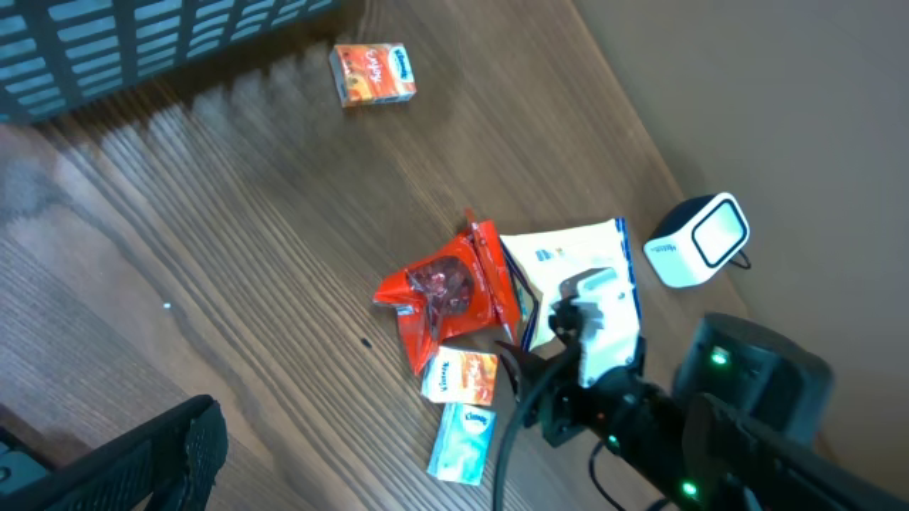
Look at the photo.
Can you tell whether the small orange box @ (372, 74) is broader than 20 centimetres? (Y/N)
N
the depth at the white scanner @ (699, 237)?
Estimated at 61.9 centimetres.
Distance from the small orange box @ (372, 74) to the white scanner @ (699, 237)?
roughly 47.1 centimetres
